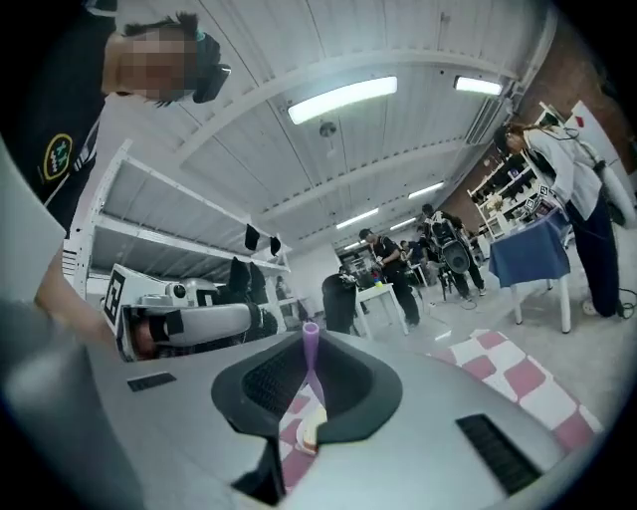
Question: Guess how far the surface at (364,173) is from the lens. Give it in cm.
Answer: The depth is 260.4 centimeters.

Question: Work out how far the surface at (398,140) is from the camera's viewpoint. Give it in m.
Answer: Roughly 2.111 meters.

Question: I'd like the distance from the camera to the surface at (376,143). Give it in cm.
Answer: Roughly 211.4 centimeters from the viewpoint.

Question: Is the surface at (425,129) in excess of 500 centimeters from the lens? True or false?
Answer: false

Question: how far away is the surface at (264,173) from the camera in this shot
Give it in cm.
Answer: Estimated at 209.3 centimeters.

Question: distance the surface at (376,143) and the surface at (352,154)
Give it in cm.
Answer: The distance is about 45.7 centimeters.

